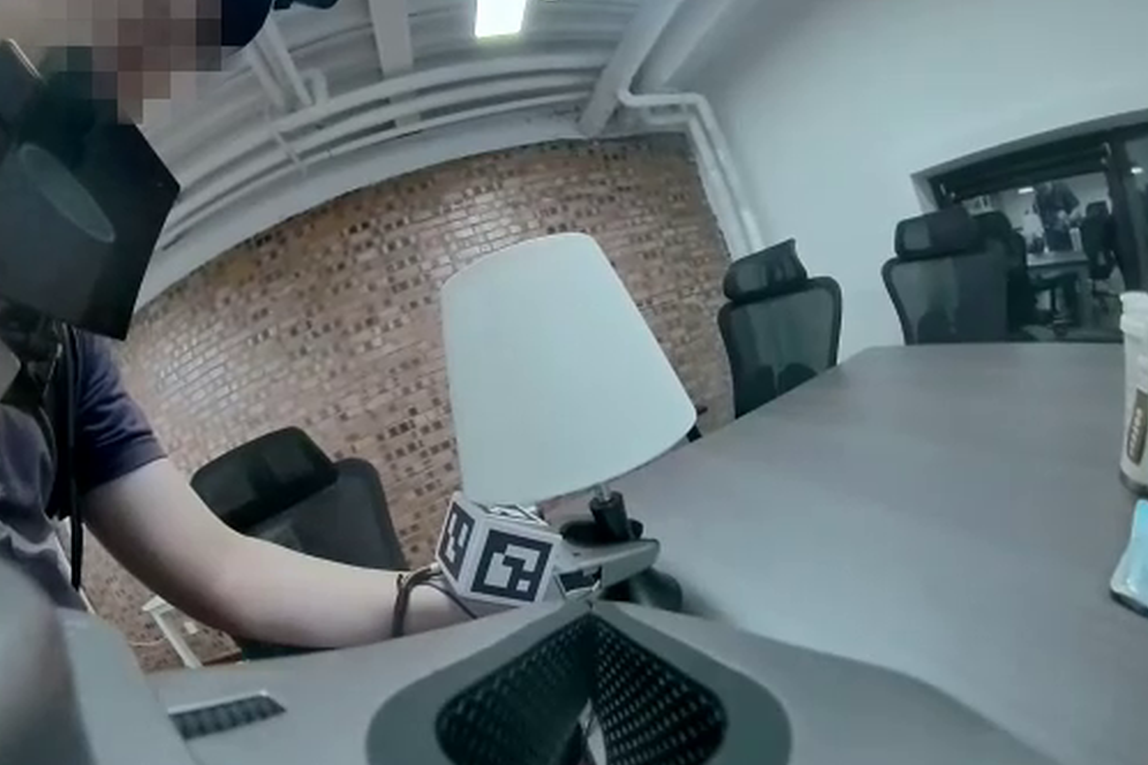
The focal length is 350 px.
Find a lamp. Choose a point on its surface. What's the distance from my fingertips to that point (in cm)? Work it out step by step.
Where the fingertips would meet: at (566, 586), depth ≈ 10.7 cm
Lamp: at (563, 390), depth ≈ 21.0 cm
Ahead = object depth - fingertip depth = 21.0 - 10.7 = 10.3 cm
Right of the fingertips ≈ -0.8 cm
Down from the fingertips ≈ -7.3 cm
Distance = sqrt(ahead^2 + right^2 + down^2) = sqrt(10.3^2 + (-0.8)^2 + (-7.3)^2) = 12.6 cm
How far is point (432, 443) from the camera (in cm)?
180.1
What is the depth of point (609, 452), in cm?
21.3
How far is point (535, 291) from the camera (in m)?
0.210
